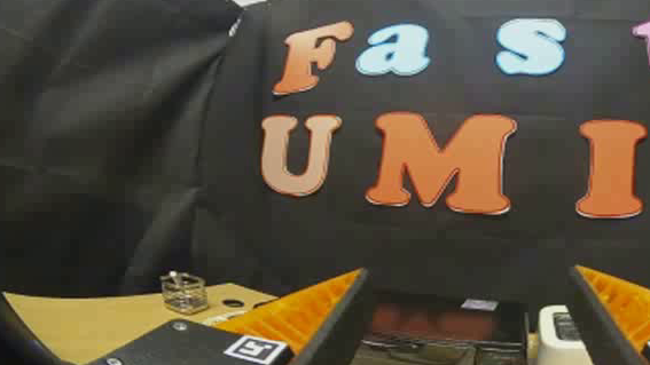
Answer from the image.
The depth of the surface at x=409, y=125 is 37.4 inches.
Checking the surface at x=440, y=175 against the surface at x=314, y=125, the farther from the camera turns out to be the surface at x=314, y=125.
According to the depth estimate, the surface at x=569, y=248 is 27.8 inches from the camera.
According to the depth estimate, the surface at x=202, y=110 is 52.9 inches from the camera.
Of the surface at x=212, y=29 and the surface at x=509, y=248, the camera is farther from the surface at x=212, y=29.
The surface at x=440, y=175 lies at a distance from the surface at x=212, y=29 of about 45.8 inches.
